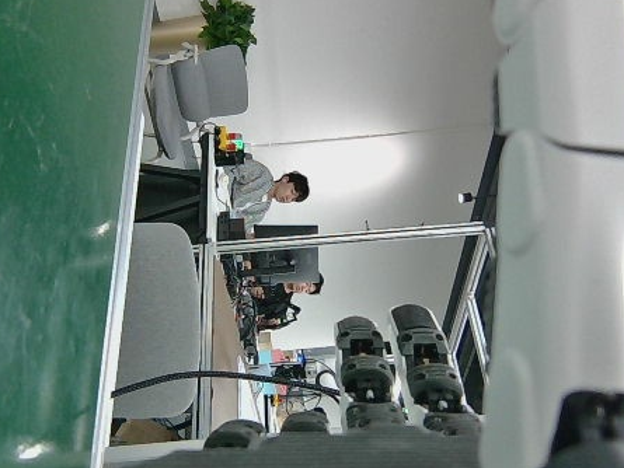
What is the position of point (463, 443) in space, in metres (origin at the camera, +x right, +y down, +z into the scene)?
(0.022, 0.030, 0.092)

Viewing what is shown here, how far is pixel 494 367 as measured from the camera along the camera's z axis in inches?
2.59

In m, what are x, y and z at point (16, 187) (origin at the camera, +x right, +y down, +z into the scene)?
(-0.104, -0.017, 0.229)

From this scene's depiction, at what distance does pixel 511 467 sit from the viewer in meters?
0.064

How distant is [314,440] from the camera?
0.090 meters

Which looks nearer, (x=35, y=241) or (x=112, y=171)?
(x=35, y=241)

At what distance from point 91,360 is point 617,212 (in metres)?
0.274

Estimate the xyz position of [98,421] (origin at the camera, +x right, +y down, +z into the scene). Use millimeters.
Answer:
(-99, 87, 298)

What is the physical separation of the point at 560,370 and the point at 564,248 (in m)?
0.011

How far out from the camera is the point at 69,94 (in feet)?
0.953

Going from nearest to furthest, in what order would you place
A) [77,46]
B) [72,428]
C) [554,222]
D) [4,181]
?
[554,222] < [4,181] < [72,428] < [77,46]

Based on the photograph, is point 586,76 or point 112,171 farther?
point 112,171

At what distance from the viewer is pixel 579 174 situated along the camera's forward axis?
0.071 m

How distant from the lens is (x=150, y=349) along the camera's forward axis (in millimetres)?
1373

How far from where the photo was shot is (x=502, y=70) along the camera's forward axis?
7.8 cm

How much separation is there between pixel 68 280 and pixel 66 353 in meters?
0.030

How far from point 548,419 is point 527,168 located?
26 millimetres

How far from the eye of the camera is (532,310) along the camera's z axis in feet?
0.209

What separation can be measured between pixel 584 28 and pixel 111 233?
0.970ft

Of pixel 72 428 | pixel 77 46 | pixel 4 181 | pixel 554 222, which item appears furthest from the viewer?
pixel 77 46

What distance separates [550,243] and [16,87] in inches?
8.70

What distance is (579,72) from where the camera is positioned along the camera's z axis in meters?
0.074

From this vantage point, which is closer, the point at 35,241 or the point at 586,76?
the point at 586,76
